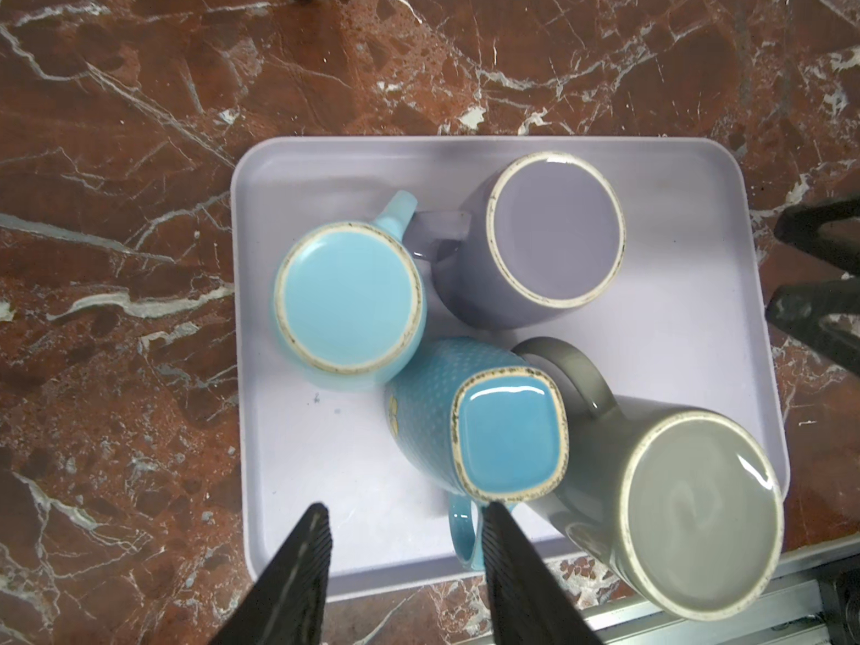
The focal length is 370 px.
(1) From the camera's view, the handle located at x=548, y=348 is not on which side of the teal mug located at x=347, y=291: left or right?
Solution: left
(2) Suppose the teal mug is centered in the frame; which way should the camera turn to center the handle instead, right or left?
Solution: right
